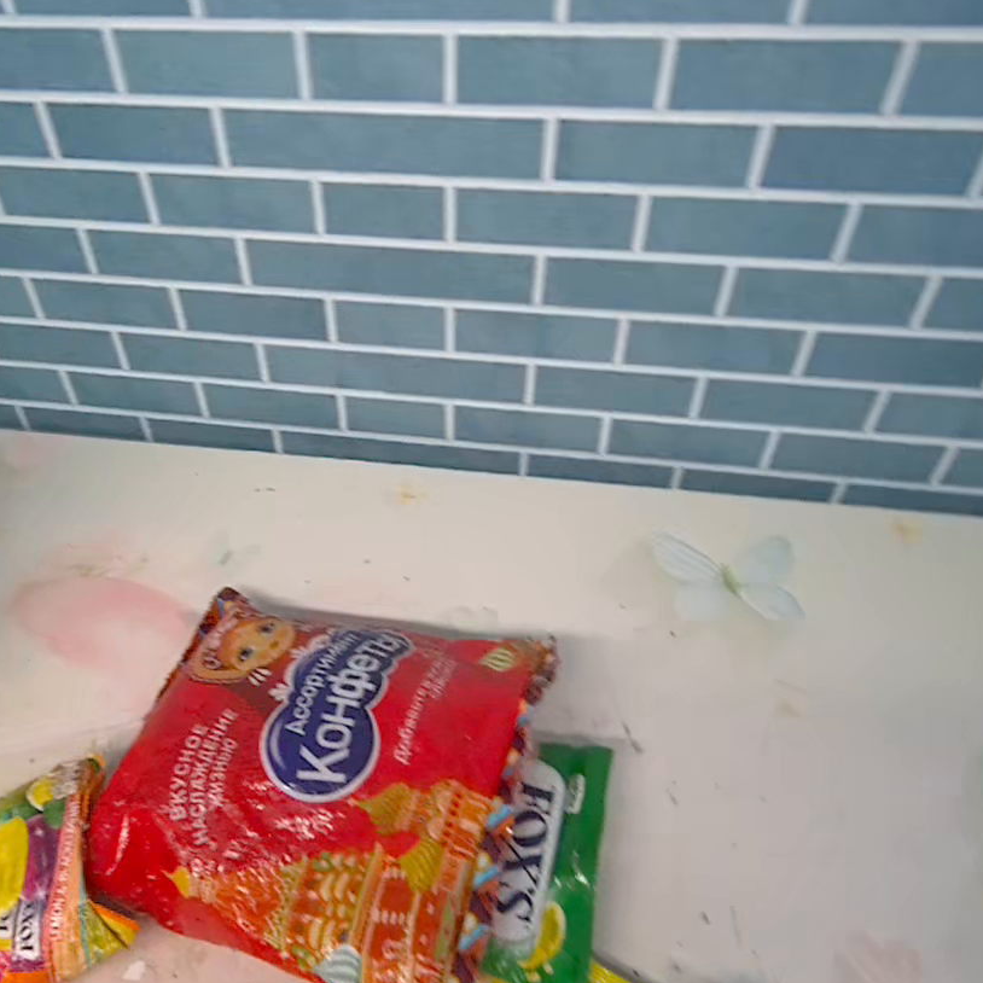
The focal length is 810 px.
> Suppose this photo were printed on window glass so it reads correctly from indoors. Seen from outdoors, is the green chips packet @ <546, 897> to the left or right of the large red packet @ <304, 786>?
left
> With only rightward moves allowed in the camera's view, which of the large red packet @ <304, 786> or the green chips packet @ <546, 897> should be moved to close the gap between them?
the large red packet
